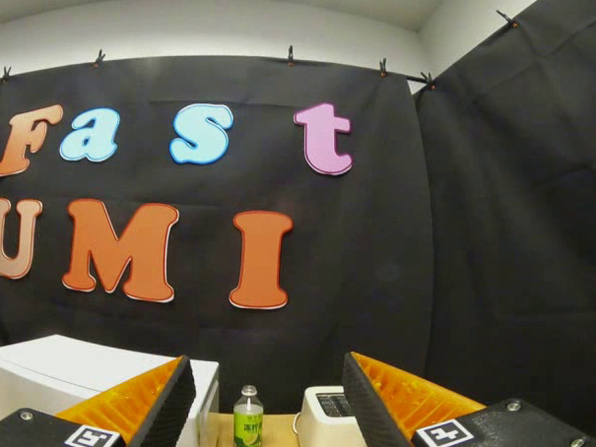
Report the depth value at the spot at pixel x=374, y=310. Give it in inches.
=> about 34.3 in
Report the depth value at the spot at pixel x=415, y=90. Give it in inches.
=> about 47.4 in
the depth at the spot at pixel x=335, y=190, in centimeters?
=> about 93.6 cm
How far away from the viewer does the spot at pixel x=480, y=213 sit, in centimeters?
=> about 82.8 cm
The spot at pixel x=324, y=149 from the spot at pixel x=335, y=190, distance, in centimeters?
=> about 15.4 cm
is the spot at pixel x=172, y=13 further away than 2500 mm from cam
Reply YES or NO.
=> NO
